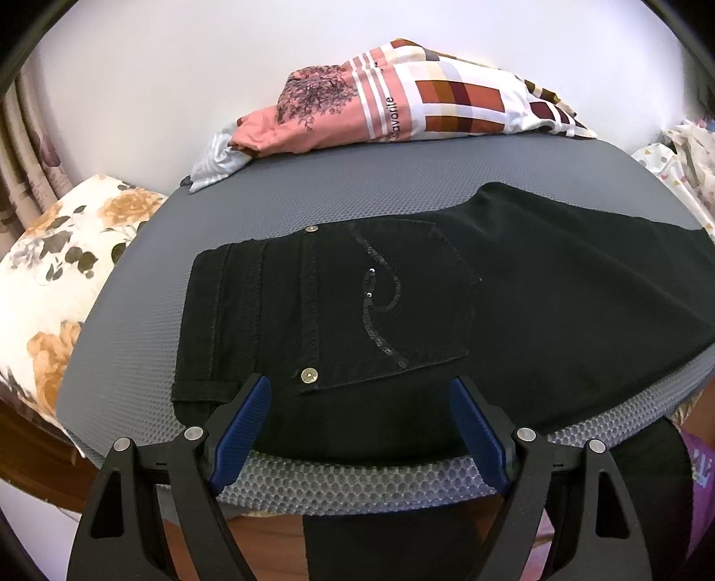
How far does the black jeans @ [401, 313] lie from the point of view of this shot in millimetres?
It's about 164 mm away.
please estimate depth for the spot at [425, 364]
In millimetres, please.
146 mm or so.
